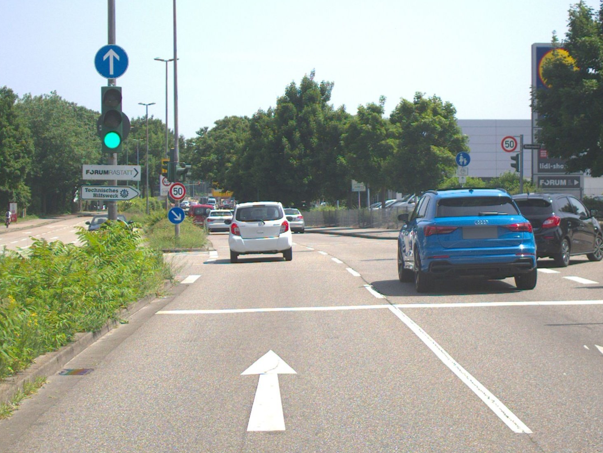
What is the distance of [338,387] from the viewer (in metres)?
11.2

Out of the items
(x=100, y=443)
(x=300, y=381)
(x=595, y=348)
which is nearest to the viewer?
(x=100, y=443)

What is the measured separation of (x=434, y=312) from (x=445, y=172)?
4890cm

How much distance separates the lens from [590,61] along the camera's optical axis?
4865cm

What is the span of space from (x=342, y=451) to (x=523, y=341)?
21.0 ft

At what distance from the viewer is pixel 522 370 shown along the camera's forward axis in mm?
12341

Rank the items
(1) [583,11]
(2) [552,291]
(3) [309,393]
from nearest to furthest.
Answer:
1. (3) [309,393]
2. (2) [552,291]
3. (1) [583,11]

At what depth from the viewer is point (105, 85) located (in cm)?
2427

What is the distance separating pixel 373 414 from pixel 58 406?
2369 millimetres

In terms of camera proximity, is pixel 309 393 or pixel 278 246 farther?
pixel 278 246

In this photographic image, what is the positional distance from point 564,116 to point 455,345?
36.9 metres

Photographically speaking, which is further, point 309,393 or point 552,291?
point 552,291

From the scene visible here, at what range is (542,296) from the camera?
2059 cm

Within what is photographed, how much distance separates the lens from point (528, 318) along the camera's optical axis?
56.8 ft

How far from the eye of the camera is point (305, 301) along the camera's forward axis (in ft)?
67.8

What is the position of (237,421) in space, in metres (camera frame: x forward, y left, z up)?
(9.67, 0.44, -1.33)

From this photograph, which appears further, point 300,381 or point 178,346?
point 178,346

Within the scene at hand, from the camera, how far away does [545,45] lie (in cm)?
5739

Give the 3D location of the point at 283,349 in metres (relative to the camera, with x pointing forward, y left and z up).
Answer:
(14.14, 0.18, -1.23)

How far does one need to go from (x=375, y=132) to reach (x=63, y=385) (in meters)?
68.5

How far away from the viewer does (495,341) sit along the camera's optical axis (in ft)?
48.3

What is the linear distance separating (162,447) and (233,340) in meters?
6.60

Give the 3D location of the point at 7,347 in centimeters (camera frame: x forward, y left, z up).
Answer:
(1093, 230, -94)
